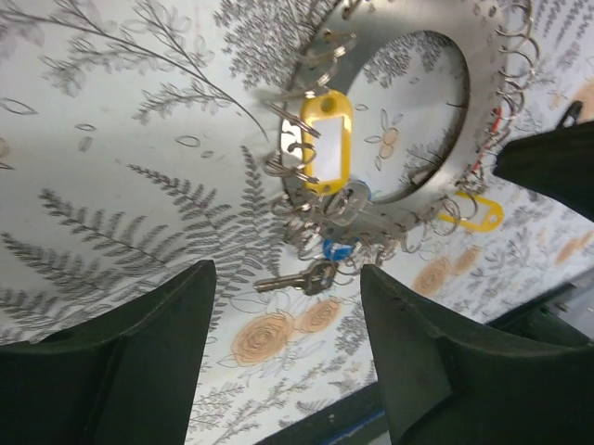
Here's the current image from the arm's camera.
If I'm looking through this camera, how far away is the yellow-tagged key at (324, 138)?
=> 0.159 m.
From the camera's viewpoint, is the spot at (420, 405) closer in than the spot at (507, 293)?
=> Yes.
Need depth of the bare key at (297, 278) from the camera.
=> 0.203 m.
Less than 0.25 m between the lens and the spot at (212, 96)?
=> Yes.
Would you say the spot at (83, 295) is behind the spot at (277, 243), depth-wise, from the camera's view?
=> No.
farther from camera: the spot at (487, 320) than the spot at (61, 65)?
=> Yes.
